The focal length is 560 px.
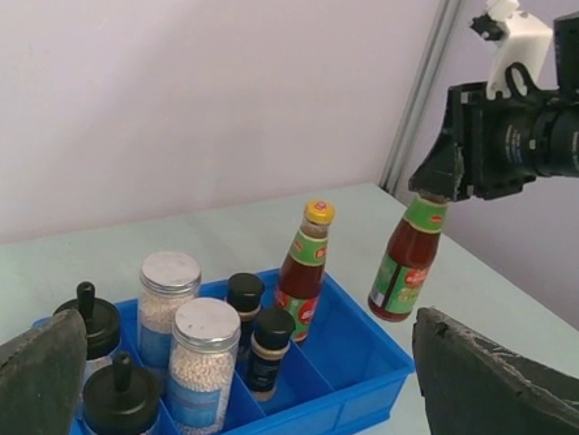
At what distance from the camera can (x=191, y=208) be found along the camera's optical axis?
3.011 ft

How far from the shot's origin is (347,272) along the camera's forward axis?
0.857 m

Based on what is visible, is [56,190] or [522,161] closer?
[522,161]

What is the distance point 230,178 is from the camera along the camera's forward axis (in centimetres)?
93.4

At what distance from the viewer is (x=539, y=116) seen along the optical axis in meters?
0.448

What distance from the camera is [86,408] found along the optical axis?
0.427 m

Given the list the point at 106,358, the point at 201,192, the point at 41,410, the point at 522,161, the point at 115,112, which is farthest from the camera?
the point at 201,192

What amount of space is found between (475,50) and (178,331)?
77.8 cm

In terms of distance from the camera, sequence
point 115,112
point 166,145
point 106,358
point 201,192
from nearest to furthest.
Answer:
point 106,358, point 115,112, point 166,145, point 201,192

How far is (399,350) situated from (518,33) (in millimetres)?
326

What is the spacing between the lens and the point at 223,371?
1.579ft

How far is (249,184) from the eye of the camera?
3.172 ft

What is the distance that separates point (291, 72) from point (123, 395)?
0.609m

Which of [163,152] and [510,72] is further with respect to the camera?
[163,152]

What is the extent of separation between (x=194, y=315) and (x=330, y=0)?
58.7cm

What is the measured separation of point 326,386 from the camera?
0.567m

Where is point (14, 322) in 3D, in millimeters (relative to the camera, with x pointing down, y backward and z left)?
(120, -619, 317)

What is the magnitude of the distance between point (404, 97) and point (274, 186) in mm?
308

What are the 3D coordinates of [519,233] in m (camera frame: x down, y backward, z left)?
(0.028, -0.979, -0.390)

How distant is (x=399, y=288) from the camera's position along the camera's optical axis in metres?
0.615

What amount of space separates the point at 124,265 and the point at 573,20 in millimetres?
589

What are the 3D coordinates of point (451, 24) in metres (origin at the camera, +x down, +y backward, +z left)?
(-0.338, -1.028, -0.283)

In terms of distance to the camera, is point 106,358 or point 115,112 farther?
point 115,112
